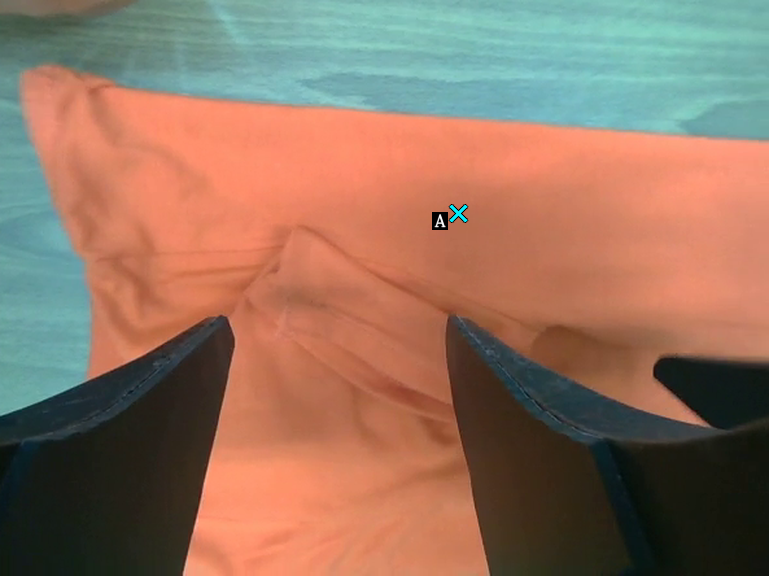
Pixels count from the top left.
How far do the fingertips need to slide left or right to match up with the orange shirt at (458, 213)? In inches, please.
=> right 2 in
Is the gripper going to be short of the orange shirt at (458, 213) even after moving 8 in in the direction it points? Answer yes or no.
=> no
